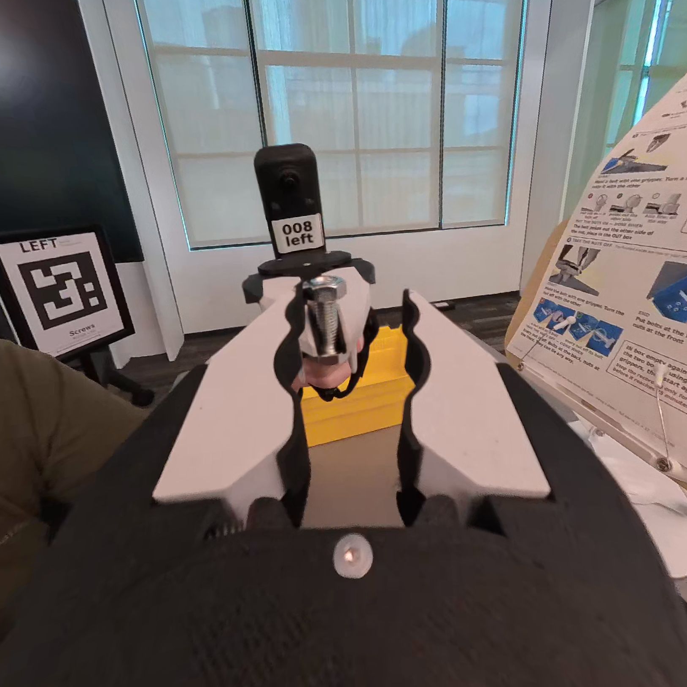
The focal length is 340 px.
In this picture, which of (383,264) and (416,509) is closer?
(416,509)

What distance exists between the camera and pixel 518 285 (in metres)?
3.52

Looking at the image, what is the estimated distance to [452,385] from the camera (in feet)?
0.28

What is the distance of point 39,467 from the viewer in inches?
14.13

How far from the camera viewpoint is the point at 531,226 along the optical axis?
3201mm

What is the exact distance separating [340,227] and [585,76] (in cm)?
239.7

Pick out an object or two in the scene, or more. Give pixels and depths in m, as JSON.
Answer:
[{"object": "instruction board", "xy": [663, 278], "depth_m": 0.327}]

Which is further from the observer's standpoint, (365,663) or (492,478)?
(492,478)

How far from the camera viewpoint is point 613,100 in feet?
8.61

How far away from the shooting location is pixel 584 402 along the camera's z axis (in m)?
0.39

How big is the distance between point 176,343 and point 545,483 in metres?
3.03

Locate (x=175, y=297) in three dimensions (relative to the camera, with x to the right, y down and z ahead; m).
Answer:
(-1.381, -0.398, 2.867)

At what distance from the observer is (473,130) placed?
9.512 feet

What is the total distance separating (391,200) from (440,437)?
3.24 m

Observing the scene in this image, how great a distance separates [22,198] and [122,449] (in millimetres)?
1689

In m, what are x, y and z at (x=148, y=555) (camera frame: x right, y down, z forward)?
(-0.030, 0.033, 0.058)

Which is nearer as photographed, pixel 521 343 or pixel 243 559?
pixel 243 559

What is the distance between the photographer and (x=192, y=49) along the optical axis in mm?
2323
